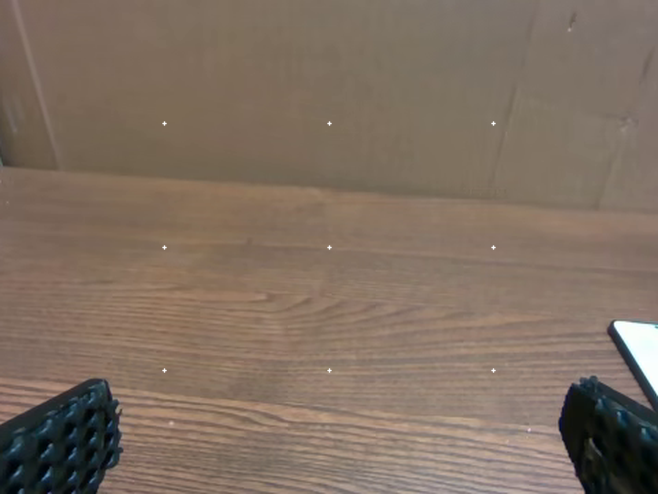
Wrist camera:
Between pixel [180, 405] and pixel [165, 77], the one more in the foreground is pixel [180, 405].
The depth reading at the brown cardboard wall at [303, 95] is 22.5 in.
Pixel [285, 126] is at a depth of 23.4 in.
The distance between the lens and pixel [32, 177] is 24.4 in.
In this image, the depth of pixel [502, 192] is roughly 23.8 in.
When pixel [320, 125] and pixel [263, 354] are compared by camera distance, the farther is pixel [320, 125].
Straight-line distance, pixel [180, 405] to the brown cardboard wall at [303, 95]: 16.2 in.
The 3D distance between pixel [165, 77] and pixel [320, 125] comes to 8.4 in.
